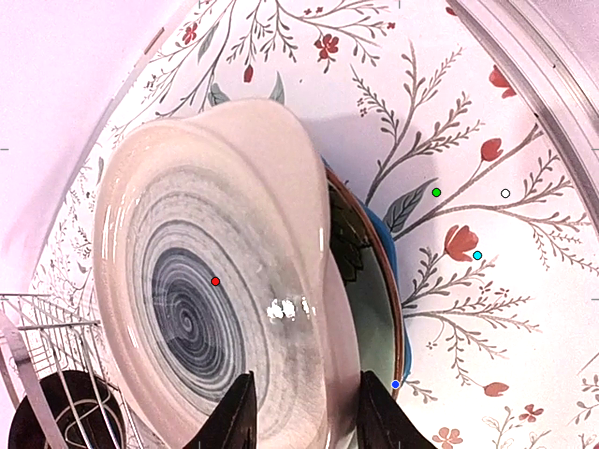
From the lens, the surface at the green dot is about 13 centimetres away.
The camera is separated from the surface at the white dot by 11 centimetres.
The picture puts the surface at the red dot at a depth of 13 centimetres.
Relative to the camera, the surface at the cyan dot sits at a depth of 12 centimetres.
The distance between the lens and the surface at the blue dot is 11 centimetres.
